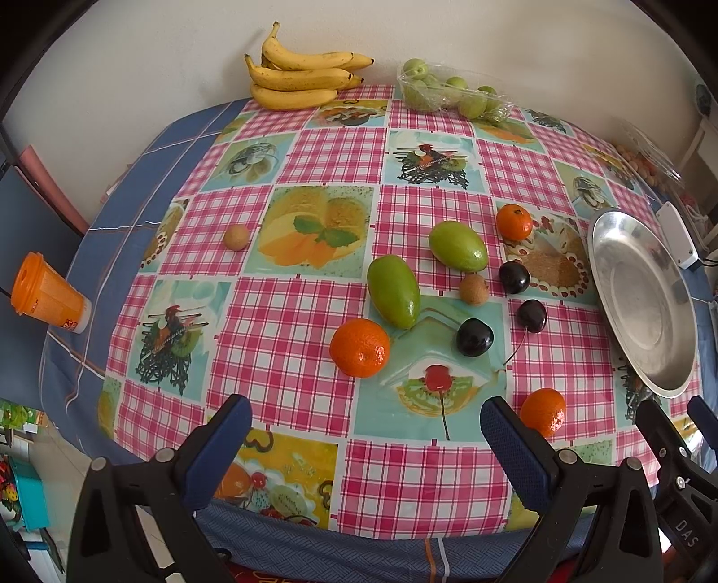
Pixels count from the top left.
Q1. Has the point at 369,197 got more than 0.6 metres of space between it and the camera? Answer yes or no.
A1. No.

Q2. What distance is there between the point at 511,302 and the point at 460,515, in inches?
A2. Best guess: 6.9 inches.

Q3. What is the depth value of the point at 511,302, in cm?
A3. 21.4 centimetres.

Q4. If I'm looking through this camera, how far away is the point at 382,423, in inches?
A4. Close to 7.2 inches.

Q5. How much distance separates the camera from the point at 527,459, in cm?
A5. 6.7 centimetres, roughly.

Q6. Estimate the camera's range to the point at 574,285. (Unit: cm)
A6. 21.5 centimetres, roughly.

